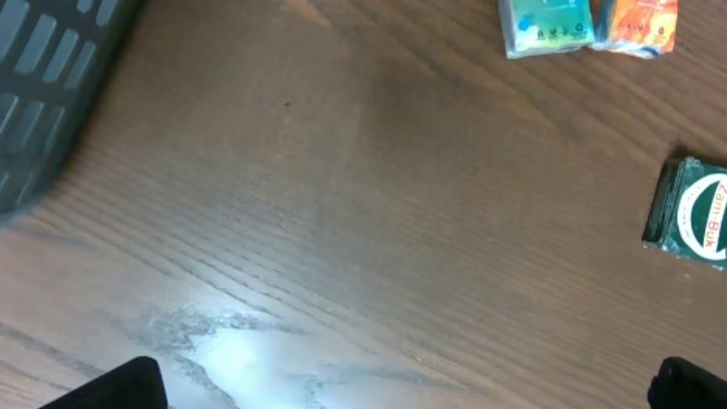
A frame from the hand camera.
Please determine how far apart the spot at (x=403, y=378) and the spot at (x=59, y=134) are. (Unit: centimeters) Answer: 24.7 cm
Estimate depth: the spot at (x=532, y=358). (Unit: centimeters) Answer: 32.9 cm
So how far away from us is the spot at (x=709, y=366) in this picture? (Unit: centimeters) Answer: 33.3 cm
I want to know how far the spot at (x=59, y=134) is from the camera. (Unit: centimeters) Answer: 28.5 cm
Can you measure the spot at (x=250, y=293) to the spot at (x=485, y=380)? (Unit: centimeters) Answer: 16.4 cm
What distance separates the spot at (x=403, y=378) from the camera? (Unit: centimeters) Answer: 32.6 cm
